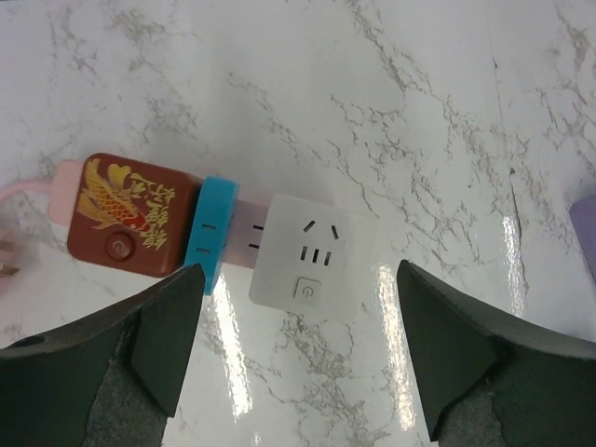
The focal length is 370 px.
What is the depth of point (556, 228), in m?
0.289
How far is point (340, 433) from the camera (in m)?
0.285
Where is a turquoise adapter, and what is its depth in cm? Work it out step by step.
Location: (209, 233)
Endpoints: (191, 231), (226, 239)
Size in the image = sqrt((226 - 191)**2 + (239 - 231)**2) = 36 px
Real size ~ 1.8 cm
Distance from the camera = focal length * real size / size in the image = 370 * 1.8 / 36 = 18.5 cm
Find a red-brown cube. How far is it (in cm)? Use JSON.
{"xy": [127, 213], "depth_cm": 18.1}
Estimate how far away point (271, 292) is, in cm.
19.0
